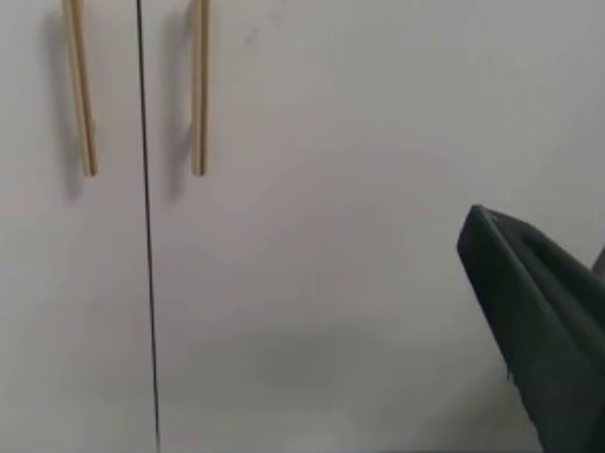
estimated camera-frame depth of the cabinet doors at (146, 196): 53.9 cm
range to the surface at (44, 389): 68.7 cm
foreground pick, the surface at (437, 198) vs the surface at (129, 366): the surface at (437, 198)
